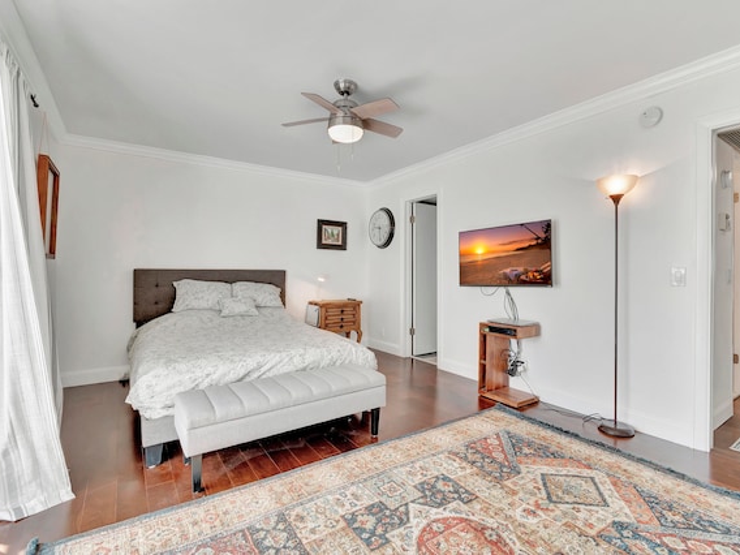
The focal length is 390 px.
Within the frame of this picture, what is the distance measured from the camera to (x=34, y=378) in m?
2.01

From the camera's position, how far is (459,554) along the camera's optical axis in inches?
63.0

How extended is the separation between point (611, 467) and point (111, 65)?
13.4ft

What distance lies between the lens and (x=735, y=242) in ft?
11.4

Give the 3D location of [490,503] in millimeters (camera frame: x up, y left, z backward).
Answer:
(-1142, -611, -1930)

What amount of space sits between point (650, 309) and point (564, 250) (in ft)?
2.65

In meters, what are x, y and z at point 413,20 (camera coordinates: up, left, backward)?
(1.40, -0.24, -2.10)

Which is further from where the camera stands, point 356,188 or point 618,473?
point 356,188

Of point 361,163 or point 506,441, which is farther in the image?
point 361,163

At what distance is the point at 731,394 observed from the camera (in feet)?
10.1

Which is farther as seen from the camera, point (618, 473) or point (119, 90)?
point (119, 90)

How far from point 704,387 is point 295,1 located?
3410 mm

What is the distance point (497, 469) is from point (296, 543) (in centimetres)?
121

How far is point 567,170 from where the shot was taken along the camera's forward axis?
3.30 m

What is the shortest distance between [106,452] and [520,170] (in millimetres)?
4011

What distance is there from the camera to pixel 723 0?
6.14 feet

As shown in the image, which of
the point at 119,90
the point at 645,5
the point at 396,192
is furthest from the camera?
the point at 396,192

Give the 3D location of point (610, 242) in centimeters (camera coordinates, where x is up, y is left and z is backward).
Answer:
(27, -191, -299)

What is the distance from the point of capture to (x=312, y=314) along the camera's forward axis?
17.3 ft

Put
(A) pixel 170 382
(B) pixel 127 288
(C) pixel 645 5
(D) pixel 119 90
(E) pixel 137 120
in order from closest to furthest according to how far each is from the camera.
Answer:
(C) pixel 645 5 < (A) pixel 170 382 < (D) pixel 119 90 < (E) pixel 137 120 < (B) pixel 127 288

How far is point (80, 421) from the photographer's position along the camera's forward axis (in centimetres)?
312

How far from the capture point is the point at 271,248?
5234 mm

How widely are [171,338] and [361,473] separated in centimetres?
196
